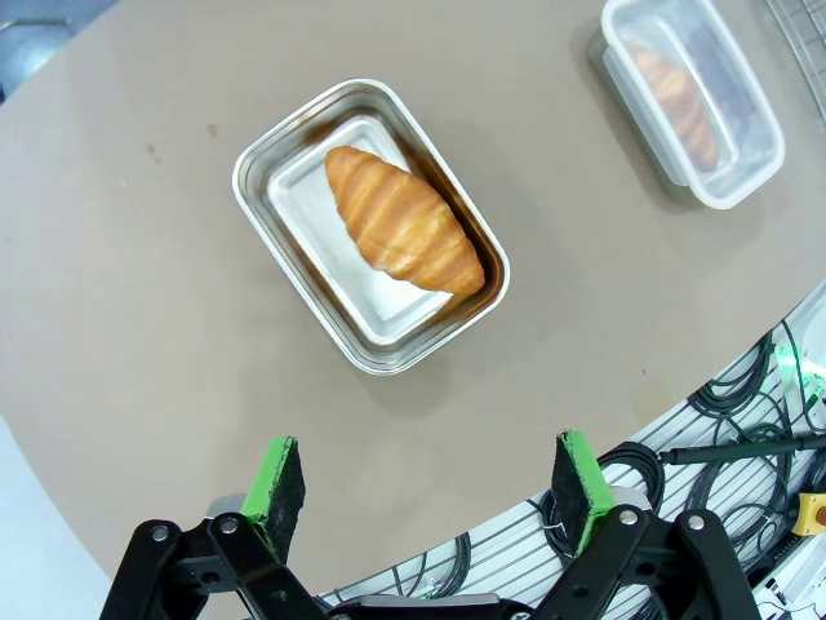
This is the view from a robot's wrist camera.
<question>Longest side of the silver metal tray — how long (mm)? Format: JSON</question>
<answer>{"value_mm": 192}</answer>
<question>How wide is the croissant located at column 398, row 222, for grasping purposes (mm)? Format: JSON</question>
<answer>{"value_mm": 66}</answer>
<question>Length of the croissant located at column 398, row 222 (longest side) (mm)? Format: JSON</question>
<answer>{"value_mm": 123}</answer>
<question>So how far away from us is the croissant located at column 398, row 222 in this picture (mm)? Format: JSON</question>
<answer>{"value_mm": 310}</answer>
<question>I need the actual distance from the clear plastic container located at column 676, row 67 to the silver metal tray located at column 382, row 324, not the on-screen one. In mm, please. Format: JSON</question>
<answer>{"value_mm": 330}</answer>
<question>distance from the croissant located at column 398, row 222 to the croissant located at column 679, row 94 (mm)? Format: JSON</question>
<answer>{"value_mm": 252}</answer>
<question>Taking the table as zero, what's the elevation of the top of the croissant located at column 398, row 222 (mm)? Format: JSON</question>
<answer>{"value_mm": 47}</answer>
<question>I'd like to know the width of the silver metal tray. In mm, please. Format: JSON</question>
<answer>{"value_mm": 134}</answer>
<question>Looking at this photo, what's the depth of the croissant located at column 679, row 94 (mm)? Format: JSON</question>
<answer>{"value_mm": 304}</answer>
